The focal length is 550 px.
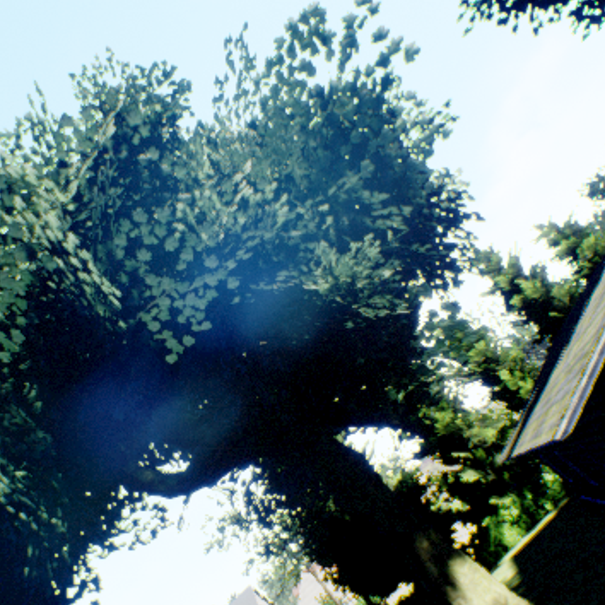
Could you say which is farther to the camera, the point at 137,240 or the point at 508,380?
the point at 508,380

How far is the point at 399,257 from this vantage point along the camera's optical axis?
19.4 metres

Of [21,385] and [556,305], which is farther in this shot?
[556,305]

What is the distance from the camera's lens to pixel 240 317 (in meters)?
13.2

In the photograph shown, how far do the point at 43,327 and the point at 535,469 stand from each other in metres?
31.3

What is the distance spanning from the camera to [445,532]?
38.5m

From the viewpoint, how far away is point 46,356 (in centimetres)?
1405

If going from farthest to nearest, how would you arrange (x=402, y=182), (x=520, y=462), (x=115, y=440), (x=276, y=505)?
(x=276, y=505) → (x=520, y=462) → (x=402, y=182) → (x=115, y=440)

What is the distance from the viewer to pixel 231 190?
13.4 metres

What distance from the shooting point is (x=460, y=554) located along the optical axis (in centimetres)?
1840

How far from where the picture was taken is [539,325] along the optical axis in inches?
1555

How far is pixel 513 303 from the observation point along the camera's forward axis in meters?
39.5

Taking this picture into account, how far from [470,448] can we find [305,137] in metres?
24.4

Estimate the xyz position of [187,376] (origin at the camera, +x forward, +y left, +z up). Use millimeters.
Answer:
(14505, 3193, -2046)

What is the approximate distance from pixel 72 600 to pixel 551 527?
25.4 m

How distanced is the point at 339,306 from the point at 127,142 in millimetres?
6481

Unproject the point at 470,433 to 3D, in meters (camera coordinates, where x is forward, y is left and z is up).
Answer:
(35.04, -10.04, -8.18)

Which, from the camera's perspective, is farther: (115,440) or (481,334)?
(481,334)

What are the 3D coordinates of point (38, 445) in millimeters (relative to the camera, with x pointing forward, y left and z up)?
(15180, 8007, -4310)

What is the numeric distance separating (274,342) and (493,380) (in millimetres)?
28242

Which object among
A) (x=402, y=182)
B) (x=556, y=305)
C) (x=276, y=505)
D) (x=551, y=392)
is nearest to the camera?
(x=551, y=392)

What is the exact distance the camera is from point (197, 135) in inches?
599

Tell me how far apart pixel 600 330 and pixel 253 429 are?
8495 mm
